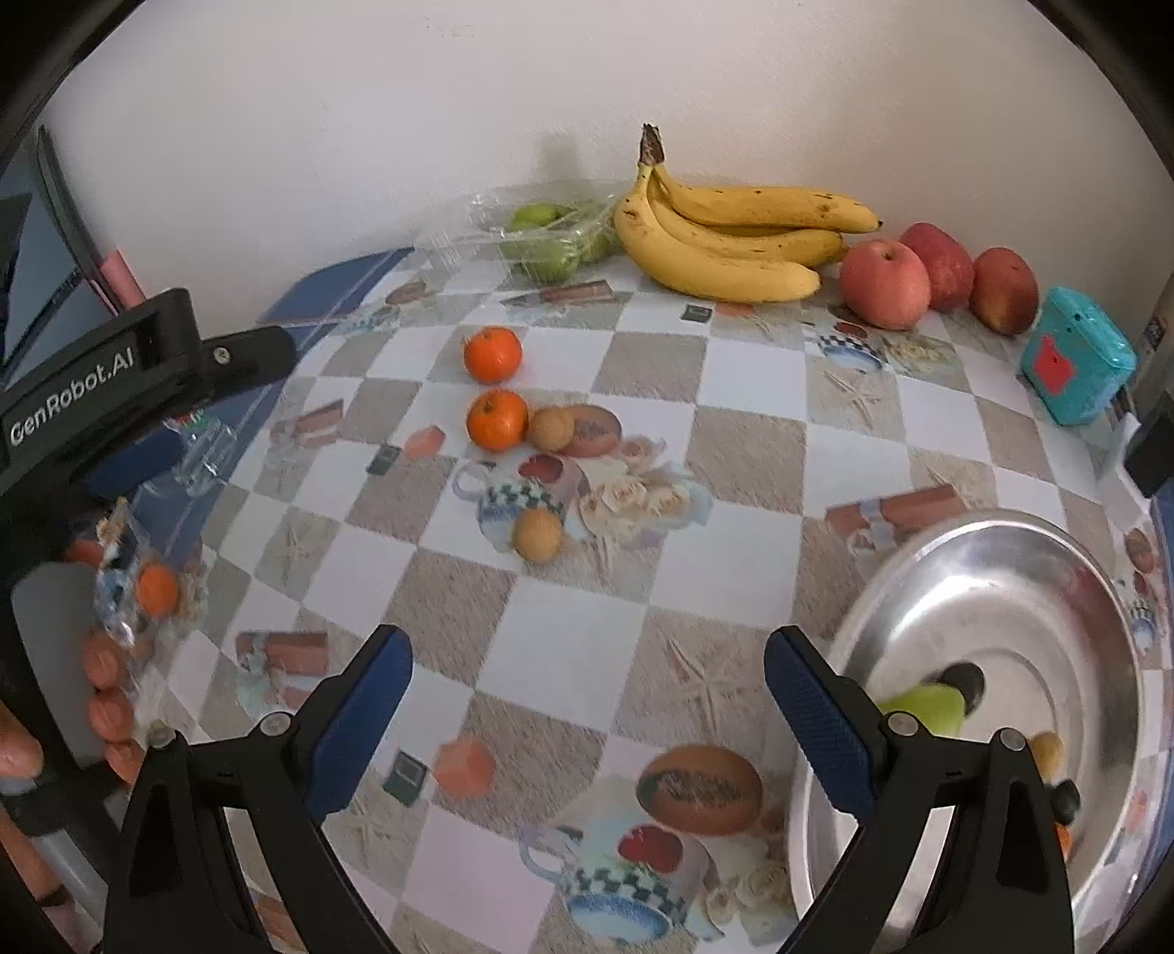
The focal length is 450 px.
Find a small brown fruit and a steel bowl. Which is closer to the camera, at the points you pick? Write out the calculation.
Small brown fruit: pixel (552, 428), depth: about 24.5 cm
Steel bowl: pixel (947, 614), depth: about 16.1 cm
Depths: 16.1 < 24.5
Closer: steel bowl
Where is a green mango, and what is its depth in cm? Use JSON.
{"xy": [939, 707], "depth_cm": 12.0}
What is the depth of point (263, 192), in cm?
44.0
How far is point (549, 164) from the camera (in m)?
0.370
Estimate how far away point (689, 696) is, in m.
0.176
